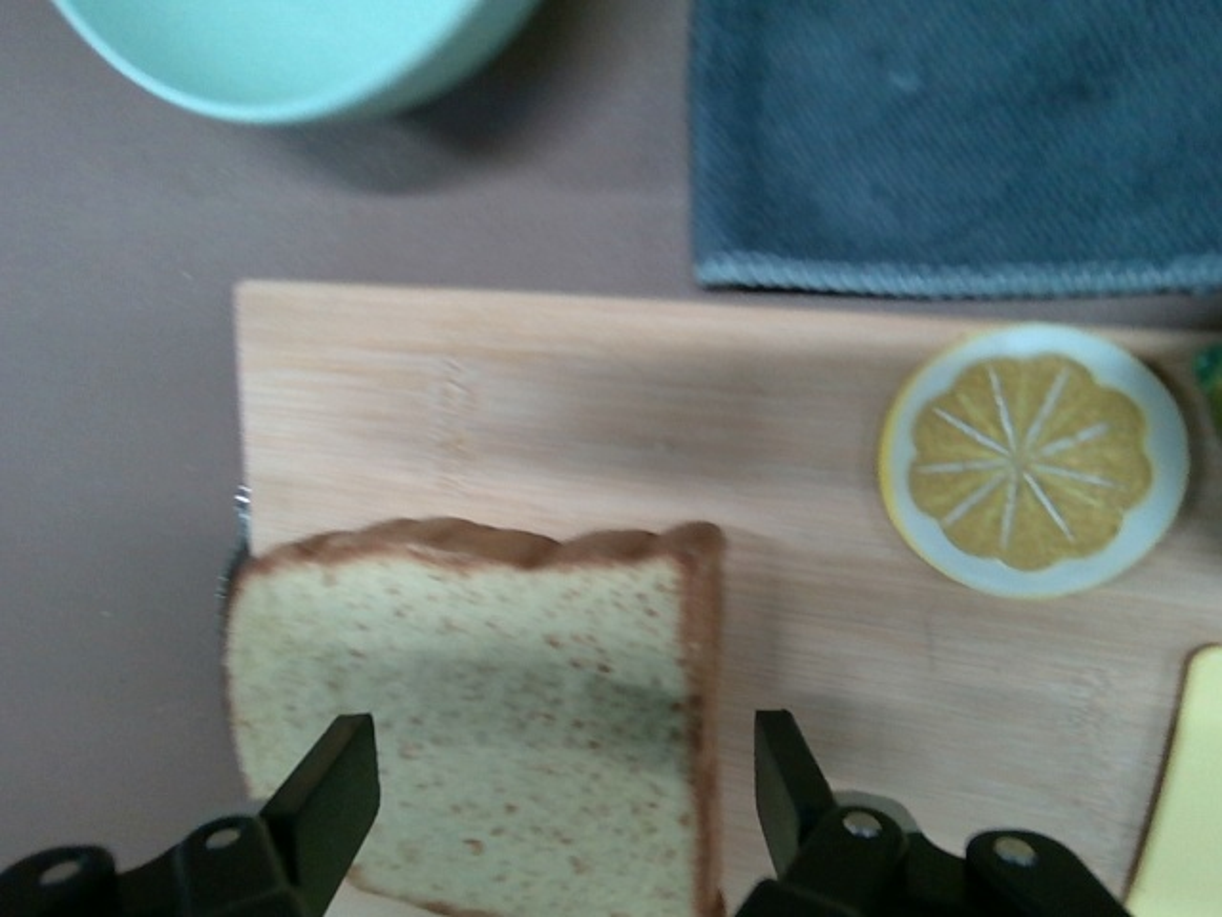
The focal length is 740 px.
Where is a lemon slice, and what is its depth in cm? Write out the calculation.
Position in the image: (1033, 453)
Edge pixels: (1033, 325), (1033, 597)
Size in the image = 597 - 325 = 272 px
Physical size ~ 5.8 cm
Depth = focal length * physical size / size in the image = 740 * 5.8 / 272 = 15.8 cm
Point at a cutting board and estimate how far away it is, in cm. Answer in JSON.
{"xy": [554, 415], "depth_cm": 18.7}
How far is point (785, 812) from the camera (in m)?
0.122
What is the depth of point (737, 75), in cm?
16.3
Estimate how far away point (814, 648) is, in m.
0.180
